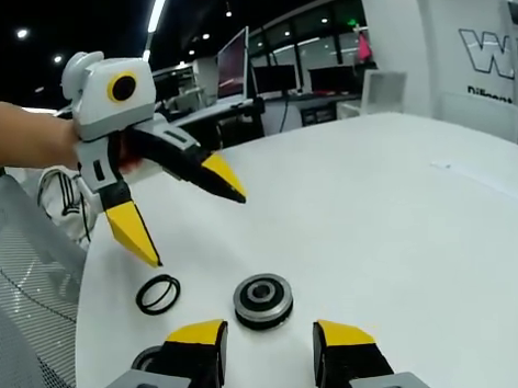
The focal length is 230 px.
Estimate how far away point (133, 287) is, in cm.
19.6
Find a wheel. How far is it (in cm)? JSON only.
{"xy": [265, 300], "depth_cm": 14.7}
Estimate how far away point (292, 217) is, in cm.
26.9
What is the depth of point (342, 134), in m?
0.590
